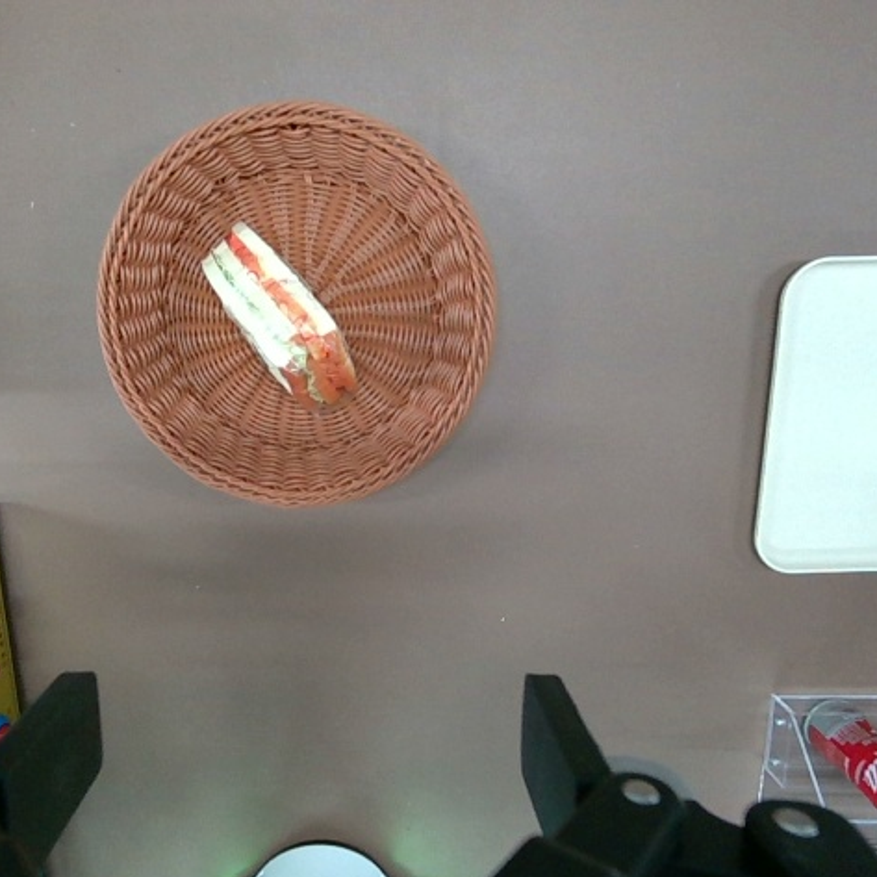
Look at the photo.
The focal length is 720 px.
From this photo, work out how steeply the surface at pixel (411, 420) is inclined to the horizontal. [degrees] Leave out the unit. 54
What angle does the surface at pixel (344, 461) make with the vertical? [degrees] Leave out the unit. 33
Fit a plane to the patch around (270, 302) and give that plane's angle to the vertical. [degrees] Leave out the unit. 42
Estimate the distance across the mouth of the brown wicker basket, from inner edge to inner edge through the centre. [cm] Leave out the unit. 27.3
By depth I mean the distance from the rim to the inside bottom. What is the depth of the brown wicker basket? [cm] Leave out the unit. 4.7
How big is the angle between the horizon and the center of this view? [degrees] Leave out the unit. 77
